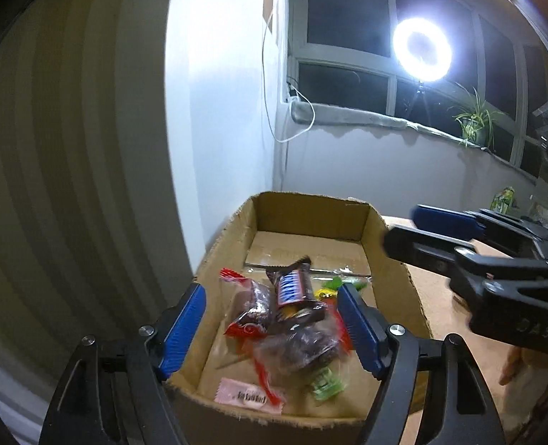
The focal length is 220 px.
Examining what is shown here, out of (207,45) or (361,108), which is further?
(361,108)

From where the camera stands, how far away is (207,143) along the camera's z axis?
0.602ft

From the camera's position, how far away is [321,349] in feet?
0.428

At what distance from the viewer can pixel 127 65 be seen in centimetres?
8.4

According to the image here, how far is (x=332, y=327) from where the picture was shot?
15.2cm

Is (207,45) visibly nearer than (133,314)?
Yes

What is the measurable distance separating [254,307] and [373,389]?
12.4 centimetres

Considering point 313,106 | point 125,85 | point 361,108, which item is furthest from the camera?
point 361,108

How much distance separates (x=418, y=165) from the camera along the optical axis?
27.43 inches

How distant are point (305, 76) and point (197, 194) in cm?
147.2

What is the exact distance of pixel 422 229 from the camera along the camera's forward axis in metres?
0.140

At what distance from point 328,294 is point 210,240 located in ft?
0.422

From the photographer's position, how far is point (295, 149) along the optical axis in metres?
0.743

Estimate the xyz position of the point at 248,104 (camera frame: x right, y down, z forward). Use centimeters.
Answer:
(-4.1, -19.4, 32.1)

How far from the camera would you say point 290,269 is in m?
0.214

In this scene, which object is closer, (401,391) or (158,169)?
(401,391)

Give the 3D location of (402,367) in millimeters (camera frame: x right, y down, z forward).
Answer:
(40, 45, 48)

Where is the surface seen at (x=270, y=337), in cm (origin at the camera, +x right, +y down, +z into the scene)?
(-0.3, 8.6, 14.9)

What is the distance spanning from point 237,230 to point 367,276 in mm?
165

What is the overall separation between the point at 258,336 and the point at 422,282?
0.749 feet

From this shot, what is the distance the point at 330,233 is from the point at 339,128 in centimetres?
53.1

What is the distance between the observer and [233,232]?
0.776 feet

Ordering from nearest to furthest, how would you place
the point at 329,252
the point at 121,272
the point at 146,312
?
the point at 121,272 < the point at 146,312 < the point at 329,252
